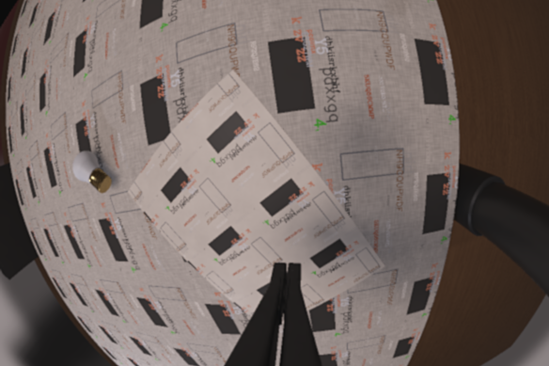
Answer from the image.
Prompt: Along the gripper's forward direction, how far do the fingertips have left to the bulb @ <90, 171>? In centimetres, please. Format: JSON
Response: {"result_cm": 6.9}

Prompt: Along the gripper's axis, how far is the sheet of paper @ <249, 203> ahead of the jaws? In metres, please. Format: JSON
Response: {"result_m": 0.106}

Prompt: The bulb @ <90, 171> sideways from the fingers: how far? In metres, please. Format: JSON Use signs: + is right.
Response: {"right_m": -0.267}

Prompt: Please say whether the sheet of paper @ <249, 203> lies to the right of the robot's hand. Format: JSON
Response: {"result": false}

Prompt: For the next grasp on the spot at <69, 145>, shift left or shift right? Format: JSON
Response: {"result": "left"}

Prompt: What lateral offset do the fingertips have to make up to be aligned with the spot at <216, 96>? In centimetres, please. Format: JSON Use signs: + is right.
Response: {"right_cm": -8.0}

